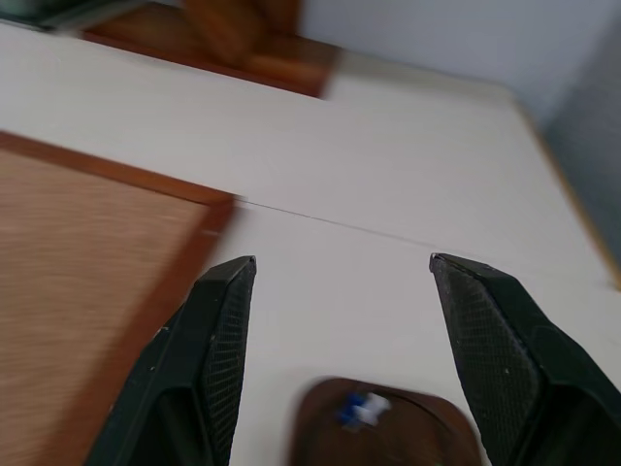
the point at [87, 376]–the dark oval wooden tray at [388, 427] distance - 0.138 m
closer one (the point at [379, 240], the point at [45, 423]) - The point at [45, 423]
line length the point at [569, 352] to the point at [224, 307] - 0.060 m
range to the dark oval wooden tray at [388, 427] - 0.175 m
